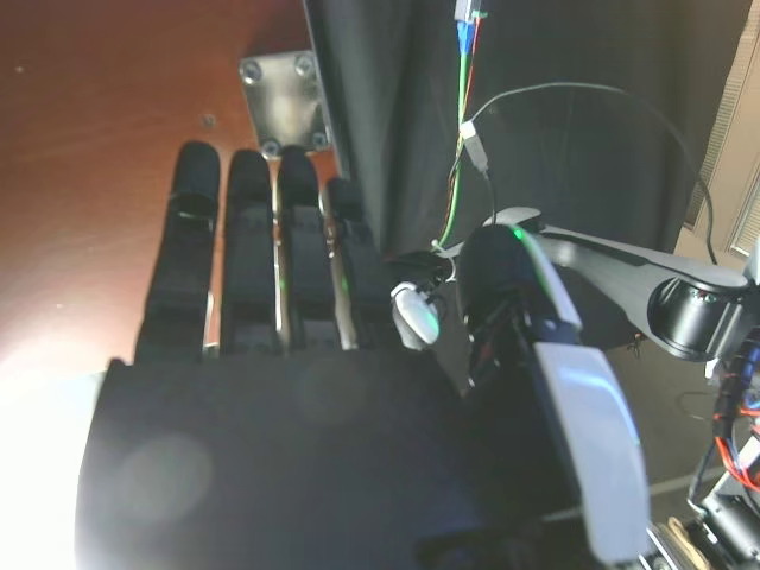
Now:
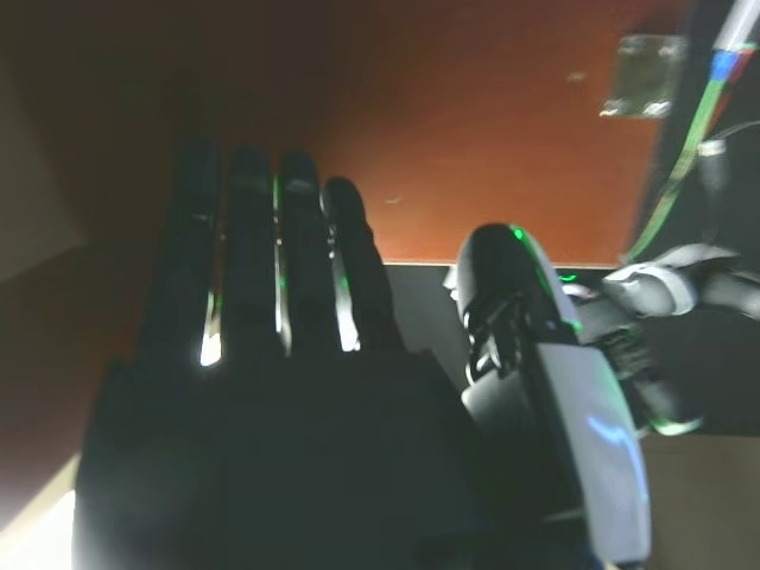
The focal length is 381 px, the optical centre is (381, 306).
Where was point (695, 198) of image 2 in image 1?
[508, 157]
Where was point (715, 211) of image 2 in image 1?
[529, 164]
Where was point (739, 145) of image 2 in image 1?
[532, 98]
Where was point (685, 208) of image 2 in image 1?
[502, 168]
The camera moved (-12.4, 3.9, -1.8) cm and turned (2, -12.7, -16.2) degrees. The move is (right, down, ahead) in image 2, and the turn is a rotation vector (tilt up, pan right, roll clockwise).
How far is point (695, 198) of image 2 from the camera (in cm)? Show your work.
Match in image 1: (508, 157)
Lens distortion: too large to triangulate
Depth ≈ 71.4 cm
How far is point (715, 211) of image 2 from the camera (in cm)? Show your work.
Match in image 1: (529, 164)
Lens distortion: too large to triangulate
Depth ≈ 72.0 cm
